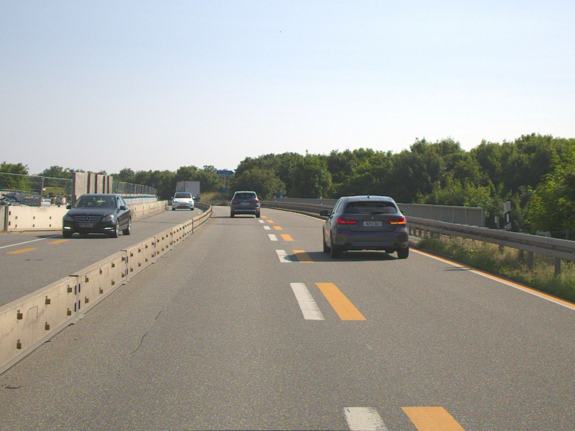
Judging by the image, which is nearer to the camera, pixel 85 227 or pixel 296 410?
pixel 296 410

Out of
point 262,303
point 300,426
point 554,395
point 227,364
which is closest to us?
point 300,426

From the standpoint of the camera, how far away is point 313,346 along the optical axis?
1257cm

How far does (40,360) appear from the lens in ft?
36.8

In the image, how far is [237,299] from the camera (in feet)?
57.8

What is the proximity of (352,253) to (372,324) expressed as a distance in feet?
42.8

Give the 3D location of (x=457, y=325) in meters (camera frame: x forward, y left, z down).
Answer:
(14.42, -1.98, 1.28)

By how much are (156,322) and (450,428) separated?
6.84 meters

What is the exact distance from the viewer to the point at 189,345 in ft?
40.9

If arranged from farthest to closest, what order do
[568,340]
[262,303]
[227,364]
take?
1. [262,303]
2. [568,340]
3. [227,364]

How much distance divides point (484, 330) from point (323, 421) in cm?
595

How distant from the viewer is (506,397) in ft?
31.0

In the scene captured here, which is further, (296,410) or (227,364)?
(227,364)

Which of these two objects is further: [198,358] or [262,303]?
[262,303]

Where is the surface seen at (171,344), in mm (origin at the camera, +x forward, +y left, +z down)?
(12477, 1176, 1301)

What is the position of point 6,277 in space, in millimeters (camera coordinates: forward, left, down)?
(21607, 4944, 1078)

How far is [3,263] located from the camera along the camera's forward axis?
2540 centimetres

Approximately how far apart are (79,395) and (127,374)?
3.37 feet

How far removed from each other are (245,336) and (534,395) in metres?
4.40

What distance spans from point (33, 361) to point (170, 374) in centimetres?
143

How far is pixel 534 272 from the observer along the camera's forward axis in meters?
23.3

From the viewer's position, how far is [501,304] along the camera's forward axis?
56.0 ft

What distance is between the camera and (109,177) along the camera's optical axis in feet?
185
